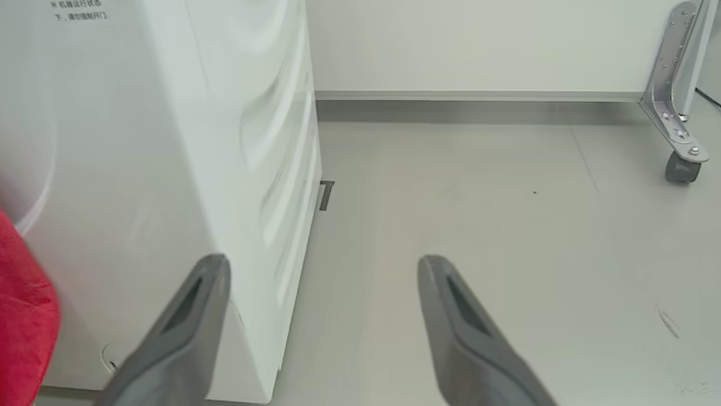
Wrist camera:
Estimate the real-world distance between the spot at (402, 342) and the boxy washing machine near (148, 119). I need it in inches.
That's roughly 16.1 inches.
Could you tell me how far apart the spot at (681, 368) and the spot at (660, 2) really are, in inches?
Just about 22.1 inches.
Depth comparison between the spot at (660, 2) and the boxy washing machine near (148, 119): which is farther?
Farther: the spot at (660, 2)
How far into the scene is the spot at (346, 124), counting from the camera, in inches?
It's roughly 40.5 inches from the lens.
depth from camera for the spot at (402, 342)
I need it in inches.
Roughly 22.6 inches from the viewpoint.
